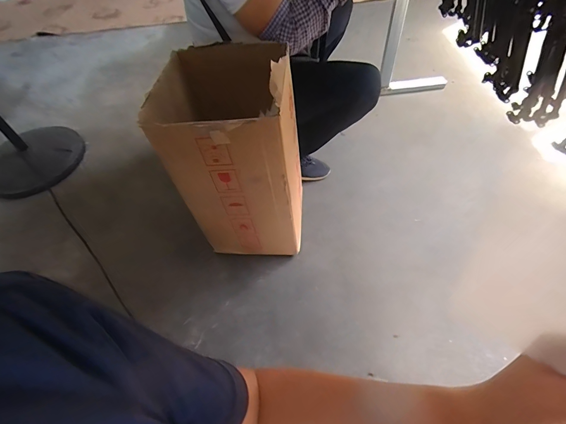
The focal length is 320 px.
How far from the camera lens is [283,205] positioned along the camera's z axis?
0.80 meters

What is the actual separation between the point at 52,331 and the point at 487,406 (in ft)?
0.89

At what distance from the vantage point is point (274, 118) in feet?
1.94

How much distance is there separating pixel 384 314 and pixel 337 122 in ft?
1.92

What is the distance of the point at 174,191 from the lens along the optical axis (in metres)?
1.35

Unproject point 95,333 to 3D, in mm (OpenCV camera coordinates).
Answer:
(-106, 69, 180)

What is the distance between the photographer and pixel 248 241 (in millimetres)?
961

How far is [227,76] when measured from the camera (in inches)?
32.10

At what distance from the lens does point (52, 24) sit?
6.118ft

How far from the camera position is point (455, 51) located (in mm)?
1542

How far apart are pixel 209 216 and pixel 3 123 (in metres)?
1.05

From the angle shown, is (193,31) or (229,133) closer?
(229,133)

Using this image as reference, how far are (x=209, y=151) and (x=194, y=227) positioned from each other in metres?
0.44

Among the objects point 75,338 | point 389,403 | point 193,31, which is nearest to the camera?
point 75,338

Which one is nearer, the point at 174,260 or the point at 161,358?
the point at 161,358

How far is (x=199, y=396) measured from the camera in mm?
234

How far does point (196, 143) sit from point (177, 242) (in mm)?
478

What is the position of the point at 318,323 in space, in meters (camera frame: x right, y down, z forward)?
(0.098, 0.310, 0.877)

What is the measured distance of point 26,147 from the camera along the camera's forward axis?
4.147 feet

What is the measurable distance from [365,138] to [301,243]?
613mm

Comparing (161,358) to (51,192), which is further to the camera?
(51,192)

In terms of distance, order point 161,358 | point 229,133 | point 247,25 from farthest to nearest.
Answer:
point 247,25, point 229,133, point 161,358

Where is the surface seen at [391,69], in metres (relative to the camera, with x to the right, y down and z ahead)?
(0.468, -0.619, 1.376)
